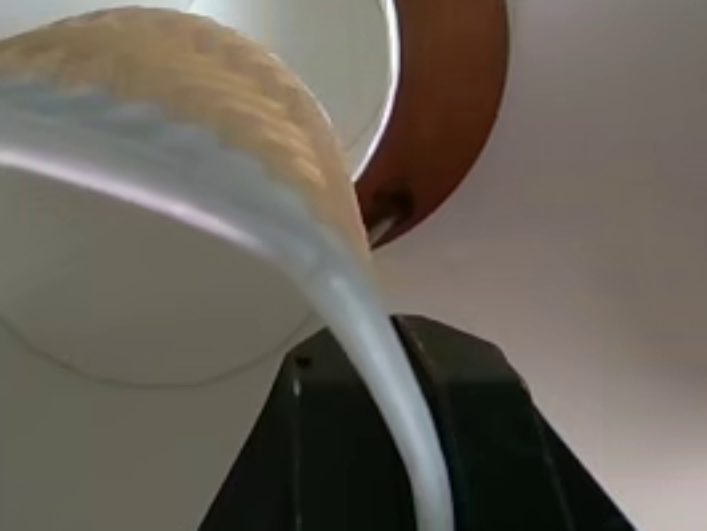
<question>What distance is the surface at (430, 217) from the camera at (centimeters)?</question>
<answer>Its depth is about 27 cm.</answer>
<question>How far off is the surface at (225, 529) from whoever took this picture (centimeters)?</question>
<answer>Close to 6 cm.</answer>
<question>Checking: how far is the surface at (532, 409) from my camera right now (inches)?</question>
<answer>It's about 3 in away.</answer>
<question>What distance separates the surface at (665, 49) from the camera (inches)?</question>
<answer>The surface at (665, 49) sits about 10 in away.</answer>
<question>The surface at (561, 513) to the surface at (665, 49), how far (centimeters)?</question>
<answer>About 21 cm.</answer>
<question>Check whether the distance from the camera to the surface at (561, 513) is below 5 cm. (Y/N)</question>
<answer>N.</answer>
